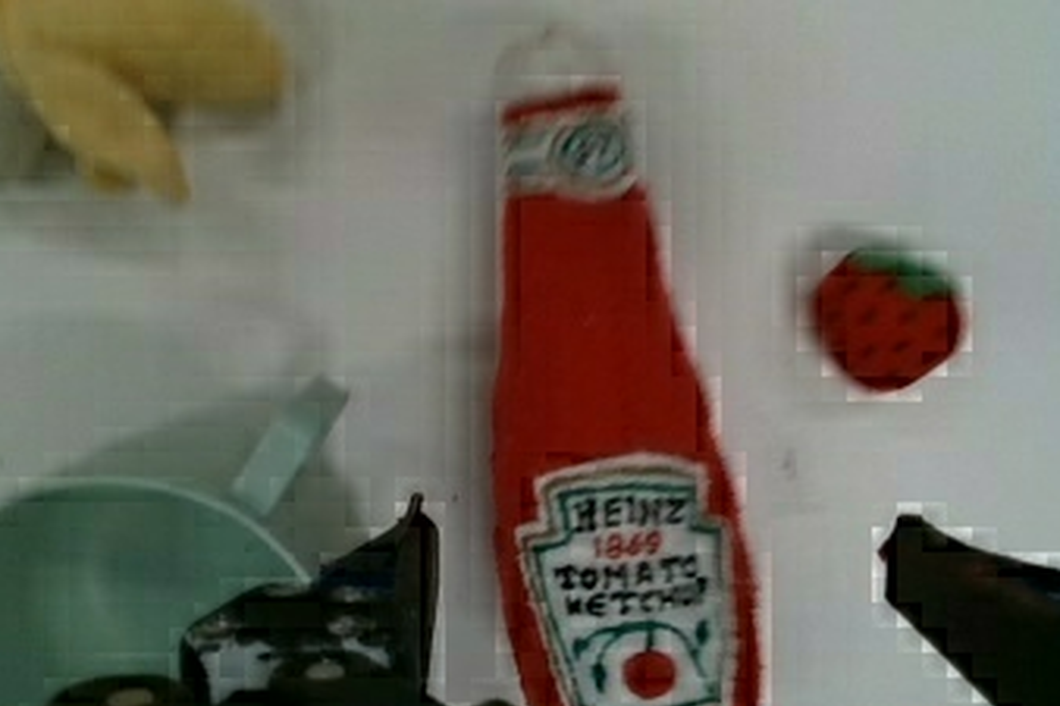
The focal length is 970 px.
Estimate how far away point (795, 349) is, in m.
0.297
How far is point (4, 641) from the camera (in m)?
0.273
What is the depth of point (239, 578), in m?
0.285
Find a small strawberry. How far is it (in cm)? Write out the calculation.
Pixel: (885, 299)
Opposite edges: (838, 265), (935, 363)
Size in pixels = sqrt((935 - 838)**2 + (363 - 265)**2) = 138 px
Actual size ~ 4.0 cm
Distance = focal length * actual size / size in pixels = 970 * 4.0 / 138 = 28.1 cm
